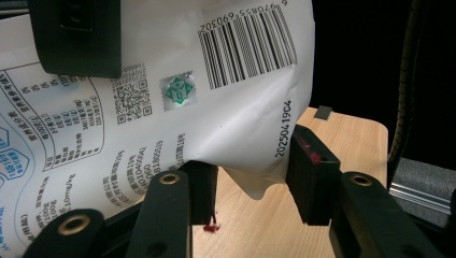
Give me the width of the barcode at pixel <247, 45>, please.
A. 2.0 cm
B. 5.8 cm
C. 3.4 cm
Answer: A.
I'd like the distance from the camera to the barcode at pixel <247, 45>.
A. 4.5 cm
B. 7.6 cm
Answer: B.
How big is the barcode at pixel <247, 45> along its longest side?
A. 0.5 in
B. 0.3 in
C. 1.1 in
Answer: C.
